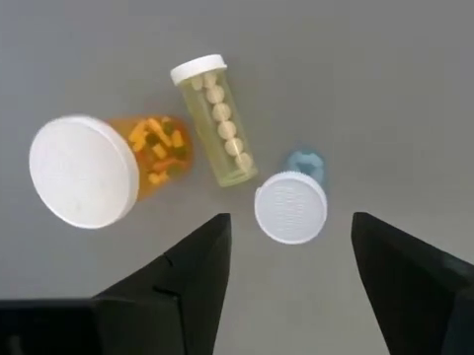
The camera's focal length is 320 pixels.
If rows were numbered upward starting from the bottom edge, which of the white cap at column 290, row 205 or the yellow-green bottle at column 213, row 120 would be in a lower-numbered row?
The white cap.

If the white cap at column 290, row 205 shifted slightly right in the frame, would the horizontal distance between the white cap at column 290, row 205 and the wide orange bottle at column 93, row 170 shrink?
No.

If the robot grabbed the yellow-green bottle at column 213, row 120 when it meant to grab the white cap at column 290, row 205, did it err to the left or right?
Left.

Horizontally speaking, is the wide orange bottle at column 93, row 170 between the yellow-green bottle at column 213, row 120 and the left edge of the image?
Yes.

